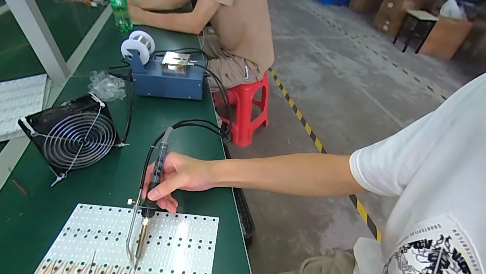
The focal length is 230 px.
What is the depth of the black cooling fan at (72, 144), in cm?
41.2
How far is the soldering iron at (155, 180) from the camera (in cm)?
35.3
